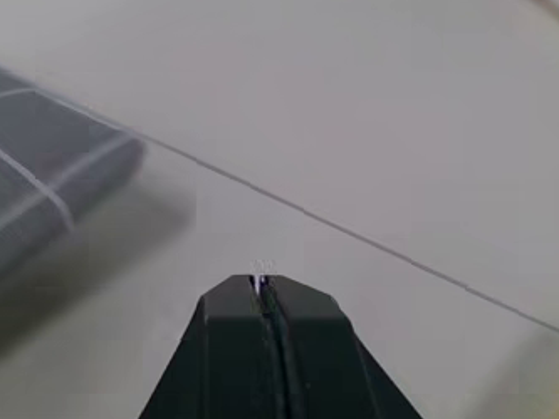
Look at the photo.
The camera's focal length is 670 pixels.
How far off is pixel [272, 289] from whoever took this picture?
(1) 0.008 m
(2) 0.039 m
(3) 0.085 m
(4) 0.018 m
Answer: 3
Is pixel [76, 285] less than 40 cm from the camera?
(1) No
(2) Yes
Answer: 2
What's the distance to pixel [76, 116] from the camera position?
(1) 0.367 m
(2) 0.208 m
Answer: 2
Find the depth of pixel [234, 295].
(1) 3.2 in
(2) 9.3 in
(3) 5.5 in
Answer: 1
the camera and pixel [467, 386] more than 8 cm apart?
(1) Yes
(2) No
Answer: 1
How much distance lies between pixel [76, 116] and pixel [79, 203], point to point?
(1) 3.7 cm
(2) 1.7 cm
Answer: 1
